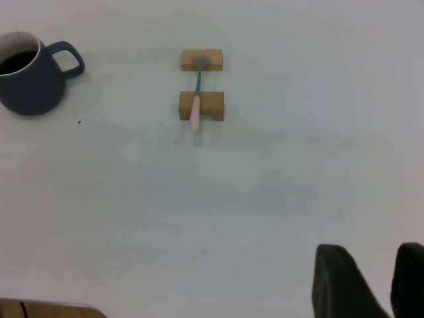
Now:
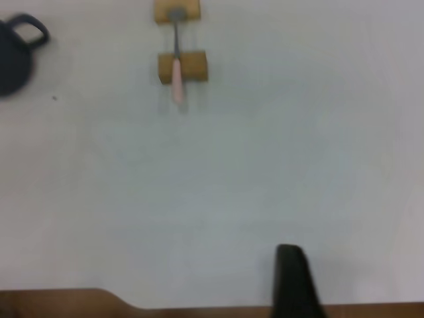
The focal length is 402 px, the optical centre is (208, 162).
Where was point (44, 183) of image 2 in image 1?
[54, 195]
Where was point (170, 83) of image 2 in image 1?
[189, 117]
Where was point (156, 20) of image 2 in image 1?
[182, 66]
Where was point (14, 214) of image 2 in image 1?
[18, 221]
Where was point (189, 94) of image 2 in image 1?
[204, 130]
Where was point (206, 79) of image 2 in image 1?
[222, 119]
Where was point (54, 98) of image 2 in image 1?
[80, 122]
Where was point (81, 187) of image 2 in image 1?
[89, 203]
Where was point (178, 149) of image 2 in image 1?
[189, 176]
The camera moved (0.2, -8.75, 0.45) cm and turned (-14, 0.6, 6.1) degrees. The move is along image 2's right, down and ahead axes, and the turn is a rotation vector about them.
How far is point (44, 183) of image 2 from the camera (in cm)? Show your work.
In image 1: (54, 195)
Lens distortion: small
Without the rotation = (54, 195) rotated by (14, -0.6, -6.1) degrees = (48, 113)
Parallax in y = 113 − 183 = -70 px
Pixels from centre = 113 − 162 = -49 px
Depth = (focal length × move down − pixels from centre × move ahead) / parallax = (402 × (-8.75) − (-49) × 0.45) / (-70) = (-3517.5 − (-22.05)) / (-70) = -3495.45 / (-70) = 49.9 cm
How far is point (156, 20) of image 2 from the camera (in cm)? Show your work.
In image 1: (182, 66)
Lens distortion: small
Without the rotation = (182, 66) rotated by (14, -0.6, -6.1) degrees = (158, -43)
Parallax in y = -43 − 20 = -63 px
Pixels from centre = -43 − 162 = -205 px
Depth = (focal length × move down − pixels from centre × move ahead) / parallax = (402 × (-8.75) − (-205) × 0.45) / (-63) = (-3517.5 − (-92.25)) / (-63) = -3425.25 / (-63) = 54.4 cm
